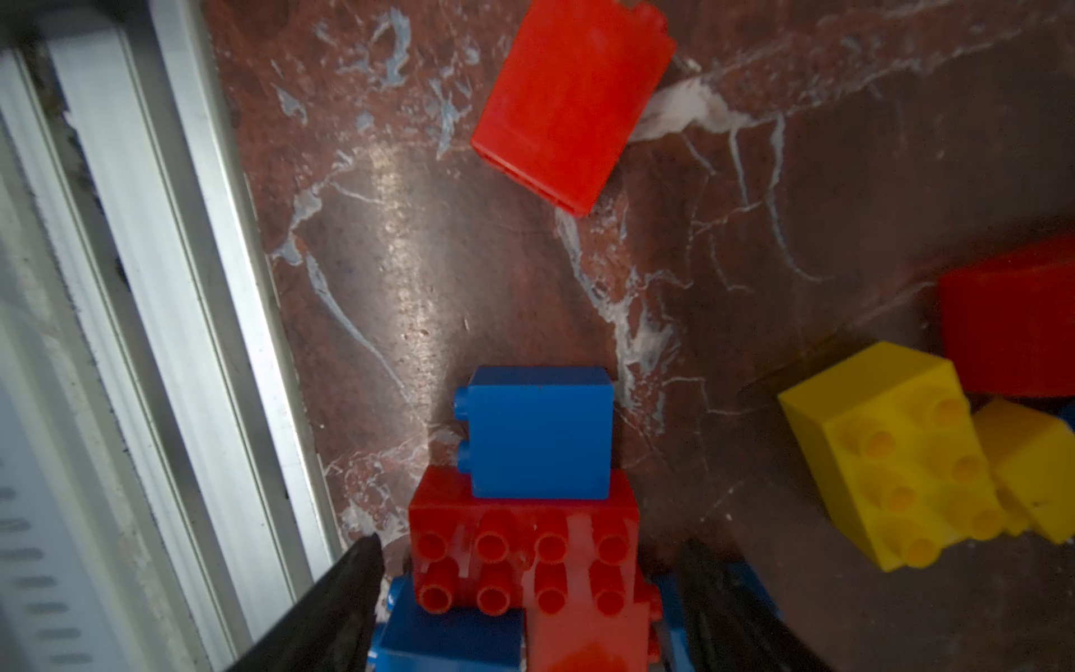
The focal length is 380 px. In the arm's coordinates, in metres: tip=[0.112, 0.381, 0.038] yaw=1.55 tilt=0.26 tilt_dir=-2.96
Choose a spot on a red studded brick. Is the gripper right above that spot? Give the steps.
Red studded brick: at (524, 541)
Going straight down, the gripper lands at: (520, 525)
Error right in the picture ≈ 0.001 m
Error up in the picture ≈ -0.004 m
Picture right, in the arm's axes = (cos(yaw), sin(yaw)) = (cos(1.55), sin(1.55)) = (0.021, 1.000)
Picture up, in the arm's axes = (-sin(yaw), cos(yaw)) = (-1.000, 0.021)
Move = error right × picture right + error up × picture up = 0.001 × (0.021, 1.000) + (-0.004) × (-1.000, 0.021) = (0.004, 0.001) m
Goal = tip + move = (0.112, 0.381) + (0.004, 0.001) = (0.116, 0.382) m
Distance to move = √(0.004² + 0.001²) = 0.004 m
Lined up (within 0.02 m)? 0.004 < 0.02, so yes
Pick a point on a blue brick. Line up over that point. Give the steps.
Blue brick: at (538, 433)
Going straight down, the gripper lands at: (520, 525)
Error right in the picture ≈ 0.004 m
Error up in the picture ≈ 0.024 m
Picture right, in the arm's axes = (cos(yaw), sin(yaw)) = (cos(1.55), sin(1.55)) = (0.021, 1.000)
Picture up, in the arm's axes = (-sin(yaw), cos(yaw)) = (-1.000, 0.021)
Move = error right × picture right + error up × picture up = 0.004 × (0.021, 1.000) + 0.024 × (-1.000, 0.021) = (-0.024, 0.005) m
Goal = tip + move = (0.112, 0.381) + (-0.024, 0.005) = (0.088, 0.386) m
Distance to move = √((-0.024)² + 0.005²) = 0.025 m
Lined up before the move (within 0.02 m)? 0.025 ≥ 0.02, so no
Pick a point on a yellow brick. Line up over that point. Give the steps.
Yellow brick: at (896, 460)
Going straight down, the gripper lands at: (520, 525)
Error right in the picture ≈ 0.095 m
Error up in the picture ≈ 0.021 m
Picture right, in the arm's axes = (cos(yaw), sin(yaw)) = (cos(1.55), sin(1.55)) = (0.021, 1.000)
Picture up, in the arm's axes = (-sin(yaw), cos(yaw)) = (-1.000, 0.021)
Move = error right × picture right + error up × picture up = 0.095 × (0.021, 1.000) + 0.021 × (-1.000, 0.021) = (-0.019, 0.095) m
Goal = tip + move = (0.112, 0.381) + (-0.019, 0.095) = (0.093, 0.476) m
Distance to move = √((-0.019)² + 0.095²) = 0.097 m
Lined up before the move (within 0.02 m)? 0.097 ≥ 0.02, so no
